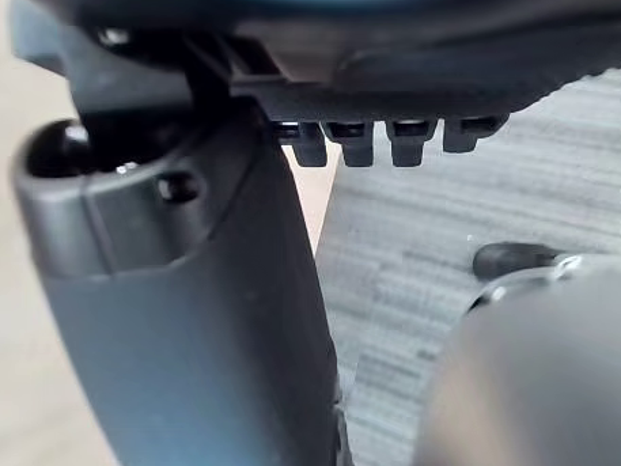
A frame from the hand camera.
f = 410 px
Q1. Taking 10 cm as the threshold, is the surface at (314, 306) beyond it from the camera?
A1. no

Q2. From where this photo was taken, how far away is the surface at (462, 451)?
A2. Estimated at 12.5 cm.

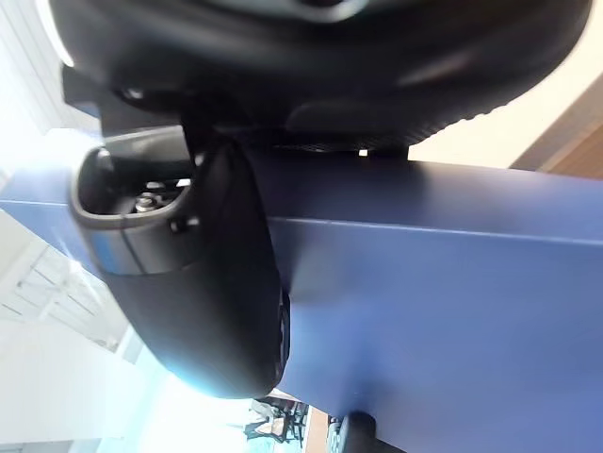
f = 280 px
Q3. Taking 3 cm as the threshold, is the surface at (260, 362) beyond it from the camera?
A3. yes

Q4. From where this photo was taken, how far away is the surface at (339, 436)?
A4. Estimated at 15.3 cm.

